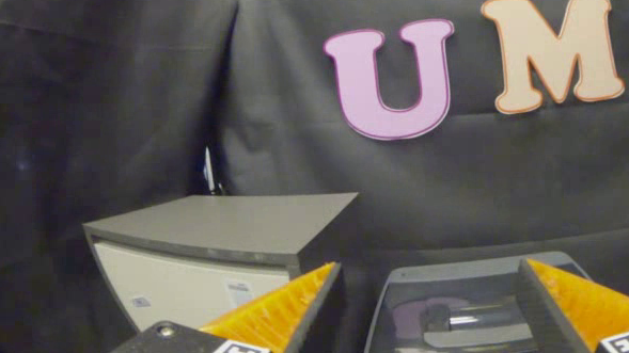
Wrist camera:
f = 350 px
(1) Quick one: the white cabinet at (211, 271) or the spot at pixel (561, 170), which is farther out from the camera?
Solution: The spot at pixel (561, 170).
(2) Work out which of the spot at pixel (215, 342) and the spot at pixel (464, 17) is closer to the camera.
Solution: The spot at pixel (215, 342).
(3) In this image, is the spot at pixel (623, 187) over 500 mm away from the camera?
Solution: No.
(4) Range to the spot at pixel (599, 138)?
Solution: About 236 mm.
